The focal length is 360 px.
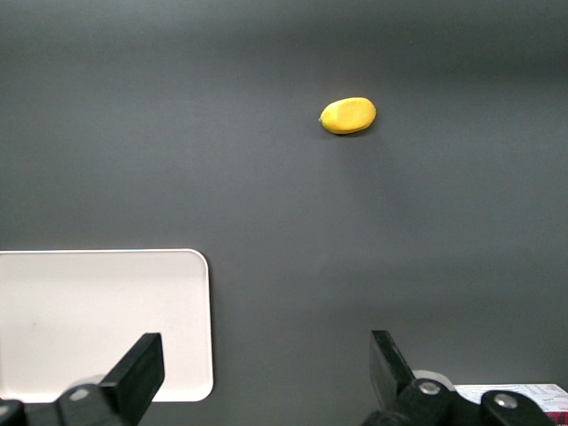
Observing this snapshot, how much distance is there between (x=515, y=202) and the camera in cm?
57.1

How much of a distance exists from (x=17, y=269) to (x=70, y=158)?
0.701ft

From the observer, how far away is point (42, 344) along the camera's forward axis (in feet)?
2.022

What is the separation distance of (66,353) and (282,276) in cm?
40.2

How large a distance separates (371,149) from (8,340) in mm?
698

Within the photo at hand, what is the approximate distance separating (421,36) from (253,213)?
387 millimetres

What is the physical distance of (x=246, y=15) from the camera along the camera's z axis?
22.22 inches

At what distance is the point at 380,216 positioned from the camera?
1.901ft

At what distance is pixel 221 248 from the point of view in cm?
59.2

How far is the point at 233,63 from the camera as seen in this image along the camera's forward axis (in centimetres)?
57.0

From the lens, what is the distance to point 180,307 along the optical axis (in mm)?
603

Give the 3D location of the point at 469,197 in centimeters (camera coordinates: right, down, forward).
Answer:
(30.3, -2.5, 57.3)

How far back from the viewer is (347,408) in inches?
23.78

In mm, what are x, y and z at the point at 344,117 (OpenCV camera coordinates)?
(94, -146, 547)
